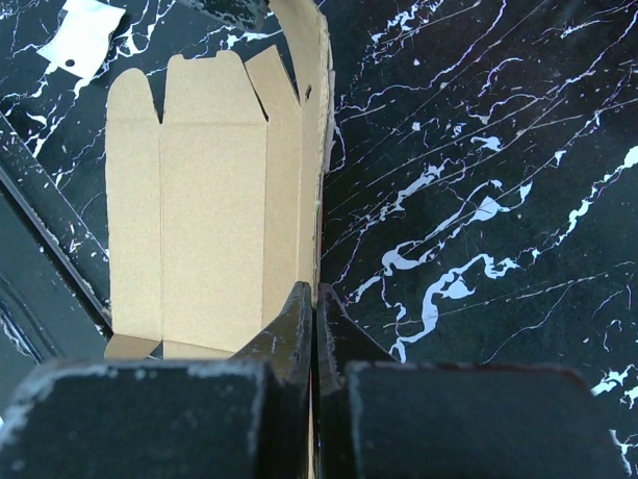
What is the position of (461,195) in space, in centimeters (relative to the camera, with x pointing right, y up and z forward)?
(10.4, 3.2, 29.7)

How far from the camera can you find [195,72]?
1.022 ft

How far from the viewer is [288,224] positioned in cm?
29.8

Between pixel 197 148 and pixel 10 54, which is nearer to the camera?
pixel 197 148

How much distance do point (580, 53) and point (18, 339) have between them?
0.50 meters

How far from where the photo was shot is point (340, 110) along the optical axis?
0.31 m

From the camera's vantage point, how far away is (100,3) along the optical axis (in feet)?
1.13

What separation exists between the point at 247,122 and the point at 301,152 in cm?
4.6

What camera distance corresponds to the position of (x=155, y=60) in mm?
339

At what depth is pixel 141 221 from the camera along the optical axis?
1.071 feet

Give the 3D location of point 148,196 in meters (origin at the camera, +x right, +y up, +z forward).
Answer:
(-0.135, 0.034, 0.323)

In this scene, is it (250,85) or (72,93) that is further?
(72,93)

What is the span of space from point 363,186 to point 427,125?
0.214ft

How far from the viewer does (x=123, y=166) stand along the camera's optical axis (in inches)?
12.91

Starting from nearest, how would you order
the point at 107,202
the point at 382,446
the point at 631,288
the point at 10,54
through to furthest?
the point at 382,446 < the point at 631,288 < the point at 107,202 < the point at 10,54

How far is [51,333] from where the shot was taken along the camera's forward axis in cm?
34.5

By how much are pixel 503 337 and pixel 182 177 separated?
0.27m
